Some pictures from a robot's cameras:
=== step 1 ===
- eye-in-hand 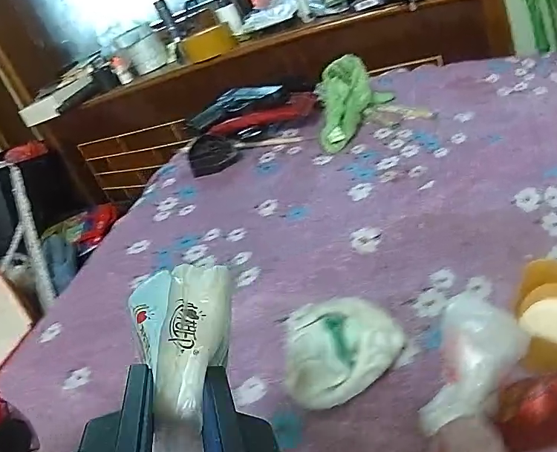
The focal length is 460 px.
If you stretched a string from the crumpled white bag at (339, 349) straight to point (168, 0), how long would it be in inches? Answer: 41.5 inches
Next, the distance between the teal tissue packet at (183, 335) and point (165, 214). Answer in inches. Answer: 17.2 inches
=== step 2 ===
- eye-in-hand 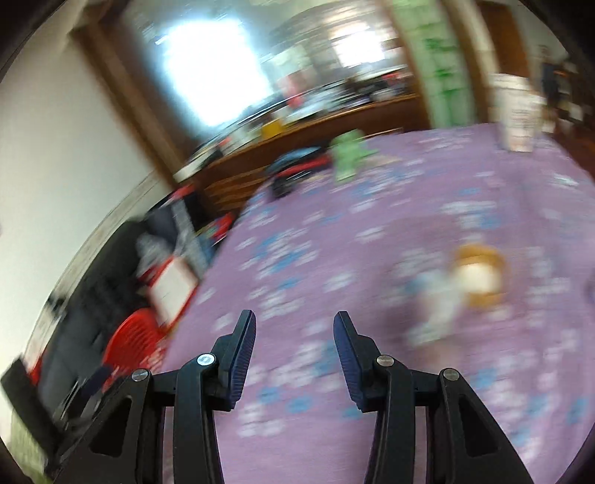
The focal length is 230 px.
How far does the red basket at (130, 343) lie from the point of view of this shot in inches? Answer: 16.6 inches
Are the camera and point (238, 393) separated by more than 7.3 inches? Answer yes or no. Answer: No
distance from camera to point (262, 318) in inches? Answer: 12.3 inches
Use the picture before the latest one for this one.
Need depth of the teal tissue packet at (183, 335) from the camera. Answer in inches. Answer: 4.6 inches
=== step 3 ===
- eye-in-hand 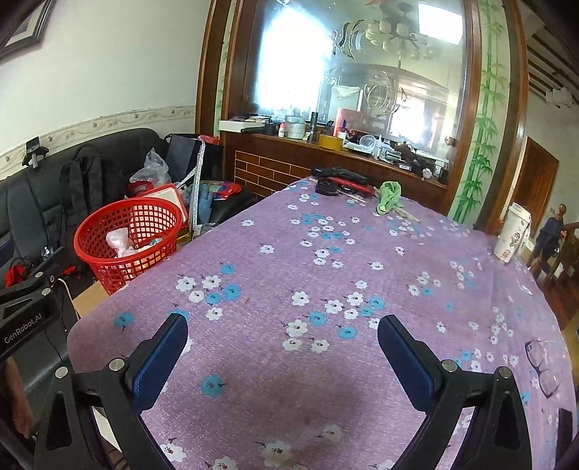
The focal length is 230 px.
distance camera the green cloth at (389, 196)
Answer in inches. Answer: 24.8 inches
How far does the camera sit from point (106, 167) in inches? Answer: 26.2 inches
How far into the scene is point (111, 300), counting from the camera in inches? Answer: 8.8 inches
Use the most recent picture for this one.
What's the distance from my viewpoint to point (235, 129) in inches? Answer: 43.6 inches
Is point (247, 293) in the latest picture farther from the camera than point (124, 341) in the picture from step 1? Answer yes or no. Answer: No
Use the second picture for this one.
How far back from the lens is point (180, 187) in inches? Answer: 54.4 inches
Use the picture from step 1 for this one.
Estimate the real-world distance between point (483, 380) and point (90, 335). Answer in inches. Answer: 13.2 inches
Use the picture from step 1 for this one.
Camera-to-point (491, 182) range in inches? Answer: 15.1 inches
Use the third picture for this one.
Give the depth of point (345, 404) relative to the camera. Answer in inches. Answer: 6.8 inches
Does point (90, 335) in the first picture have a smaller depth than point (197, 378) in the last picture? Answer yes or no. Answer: No
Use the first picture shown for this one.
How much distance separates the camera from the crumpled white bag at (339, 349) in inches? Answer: 9.6 inches
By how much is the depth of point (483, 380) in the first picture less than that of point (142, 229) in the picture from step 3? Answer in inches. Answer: 8.7 inches
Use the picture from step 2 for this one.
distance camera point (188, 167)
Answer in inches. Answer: 40.8 inches
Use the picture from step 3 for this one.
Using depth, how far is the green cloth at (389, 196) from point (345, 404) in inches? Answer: 23.2 inches
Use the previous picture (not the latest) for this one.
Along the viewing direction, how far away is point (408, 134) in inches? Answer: 20.6 inches
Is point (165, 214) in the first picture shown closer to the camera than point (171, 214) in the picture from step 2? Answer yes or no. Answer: Yes
